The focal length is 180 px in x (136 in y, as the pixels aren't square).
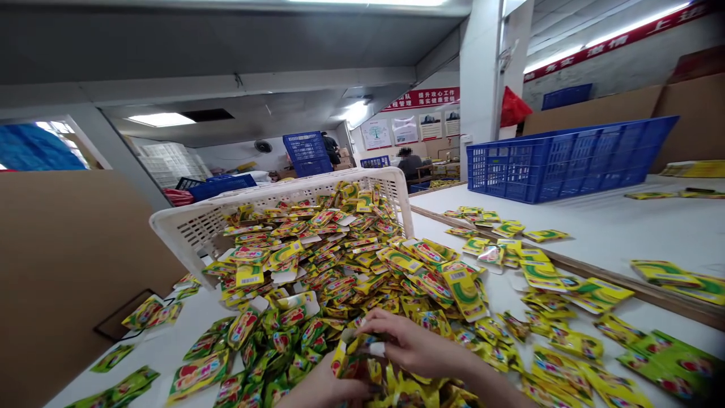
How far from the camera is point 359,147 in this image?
5.126 metres

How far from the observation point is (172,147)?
3.650 metres

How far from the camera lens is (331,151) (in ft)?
14.837

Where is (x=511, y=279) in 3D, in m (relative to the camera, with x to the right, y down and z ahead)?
(0.414, 0.265, 0.466)

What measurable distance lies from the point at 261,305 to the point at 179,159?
5135mm

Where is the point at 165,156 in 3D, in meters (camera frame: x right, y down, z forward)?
(-3.951, -1.318, 3.703)

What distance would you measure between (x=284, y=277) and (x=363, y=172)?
41.3cm

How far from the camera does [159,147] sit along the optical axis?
11.864ft

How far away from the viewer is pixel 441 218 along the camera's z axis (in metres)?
0.865

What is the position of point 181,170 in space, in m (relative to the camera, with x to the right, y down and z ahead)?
(-3.673, -0.944, 3.759)

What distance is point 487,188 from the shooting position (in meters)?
1.190

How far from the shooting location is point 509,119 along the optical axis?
150.7cm

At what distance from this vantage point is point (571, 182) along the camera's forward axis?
93.2 cm

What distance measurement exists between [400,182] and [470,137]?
1766mm

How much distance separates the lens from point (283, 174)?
19.531 feet
